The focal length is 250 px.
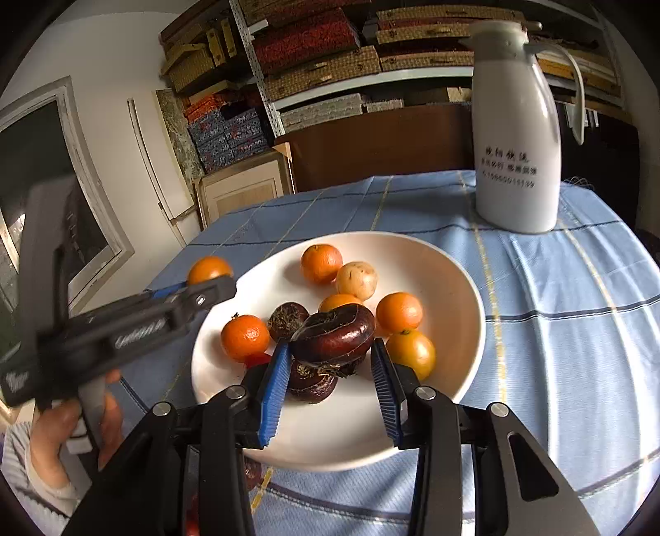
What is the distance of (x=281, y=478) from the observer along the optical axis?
0.449 feet

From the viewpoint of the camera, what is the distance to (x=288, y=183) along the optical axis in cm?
112.3

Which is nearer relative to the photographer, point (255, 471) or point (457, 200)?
point (255, 471)

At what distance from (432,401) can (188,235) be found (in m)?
1.587

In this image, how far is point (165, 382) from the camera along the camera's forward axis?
0.234m

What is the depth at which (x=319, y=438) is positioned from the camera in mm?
148

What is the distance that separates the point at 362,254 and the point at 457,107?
97.1 centimetres

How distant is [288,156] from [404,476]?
121.4 centimetres

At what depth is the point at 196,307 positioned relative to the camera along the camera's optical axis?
0.137 metres

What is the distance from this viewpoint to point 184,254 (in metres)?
0.519

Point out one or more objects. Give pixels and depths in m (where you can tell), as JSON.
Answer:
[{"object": "dark brown water chestnut", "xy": [334, 334]}, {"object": "white plate", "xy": [454, 288], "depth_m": 0.203}, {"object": "white thermos jug", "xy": [516, 136], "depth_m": 0.207}, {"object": "pale round fruit", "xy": [357, 280], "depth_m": 0.232}]

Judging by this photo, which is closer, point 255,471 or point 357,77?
point 255,471

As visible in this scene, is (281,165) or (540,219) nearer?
(540,219)

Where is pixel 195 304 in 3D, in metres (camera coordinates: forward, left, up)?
(0.136, 0.081, -0.014)

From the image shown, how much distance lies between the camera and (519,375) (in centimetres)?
14.5

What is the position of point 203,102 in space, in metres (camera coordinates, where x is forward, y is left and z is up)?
(1.087, 0.760, 1.060)

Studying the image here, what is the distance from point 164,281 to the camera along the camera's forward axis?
1.442 ft

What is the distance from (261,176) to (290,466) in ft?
4.108
